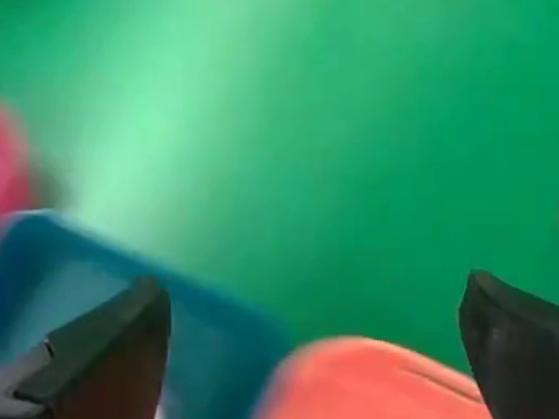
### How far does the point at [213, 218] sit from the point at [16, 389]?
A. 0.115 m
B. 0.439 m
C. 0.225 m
C.

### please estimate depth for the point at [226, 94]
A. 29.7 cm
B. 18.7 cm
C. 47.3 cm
A.

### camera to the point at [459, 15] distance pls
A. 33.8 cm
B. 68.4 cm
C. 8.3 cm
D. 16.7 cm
A.

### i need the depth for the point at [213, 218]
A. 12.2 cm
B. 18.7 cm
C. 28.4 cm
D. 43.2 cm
C.

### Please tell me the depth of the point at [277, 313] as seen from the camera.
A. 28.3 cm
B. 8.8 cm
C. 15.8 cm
A.

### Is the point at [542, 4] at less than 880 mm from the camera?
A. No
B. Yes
B.

